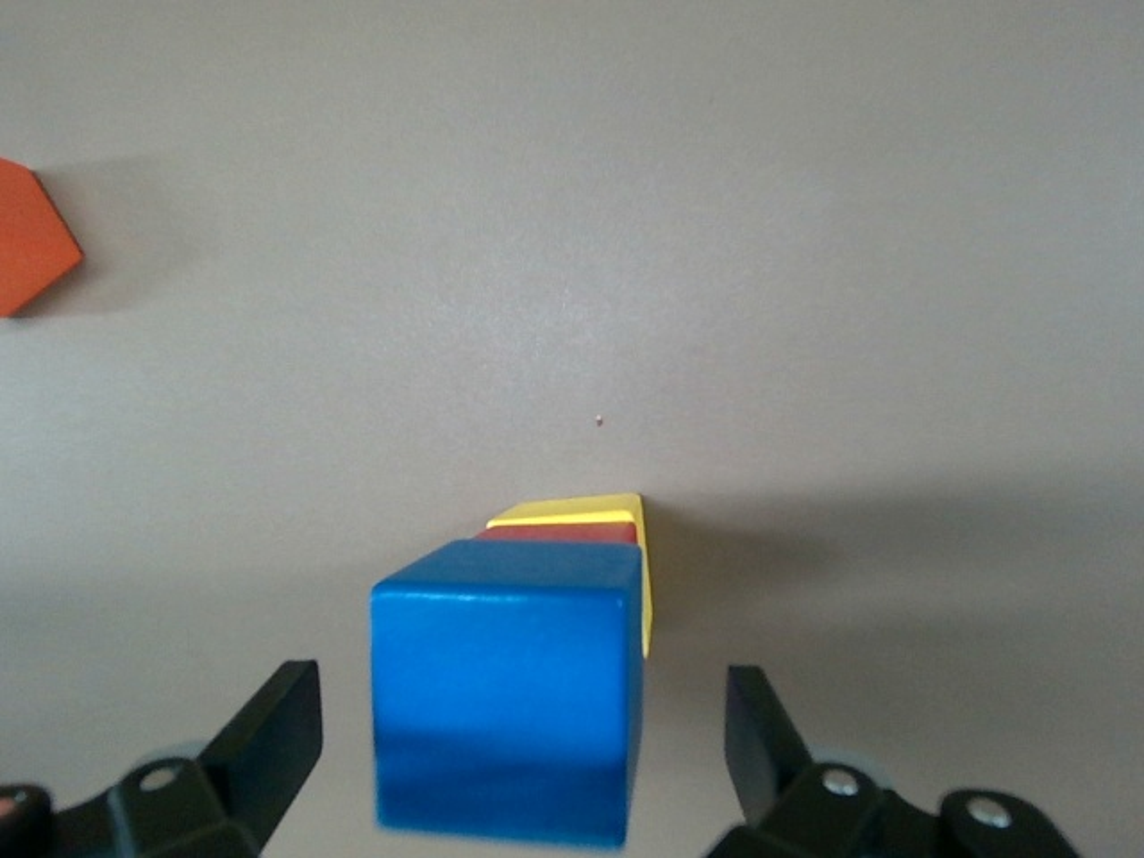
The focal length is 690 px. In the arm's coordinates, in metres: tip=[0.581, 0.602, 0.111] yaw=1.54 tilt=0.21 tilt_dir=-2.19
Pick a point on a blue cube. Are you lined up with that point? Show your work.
Blue cube: at (506, 687)
Where the gripper would land: (531, 683)
Offset right in the image: about 0.006 m (measured parallel to the ground, though from here the point appears left of the landing spot)
Offset up in the image: about 0.015 m
Image right, in the arm's axes = (cos(yaw), sin(yaw)) = (cos(1.54), sin(1.54)) = (0.031, 1.000)
Image up, in the arm's axes = (-sin(yaw), cos(yaw)) = (-1.000, 0.031)
Move = offset right * image right + offset up * image up = 0.006 * (0.031, 1.000) + 0.015 * (-1.000, 0.031) = (-0.015, 0.006) m
New position = tip + move = (0.581, 0.602) + (-0.015, 0.006) = (0.566, 0.608) m
Distance to move = sqrt((-0.015)^2 + 0.006^2) = 0.016 m
Lined up (within 0.02 m)? 0.016 < 0.02, so yes
